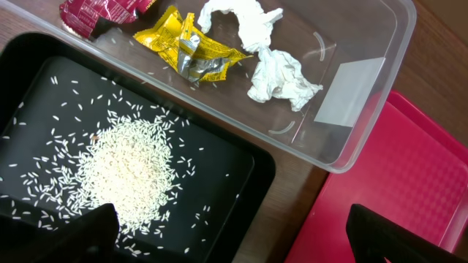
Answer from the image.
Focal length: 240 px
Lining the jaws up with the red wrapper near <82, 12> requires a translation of 13.9 cm left and 7.7 cm up.
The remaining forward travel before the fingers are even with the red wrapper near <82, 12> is 16.9 cm.
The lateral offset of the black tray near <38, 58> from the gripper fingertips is 18.3 cm left.
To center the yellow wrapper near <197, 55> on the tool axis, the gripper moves 3.7 cm left and 3.6 cm up.
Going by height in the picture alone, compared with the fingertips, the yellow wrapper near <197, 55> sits higher.
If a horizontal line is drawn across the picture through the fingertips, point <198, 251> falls below it.
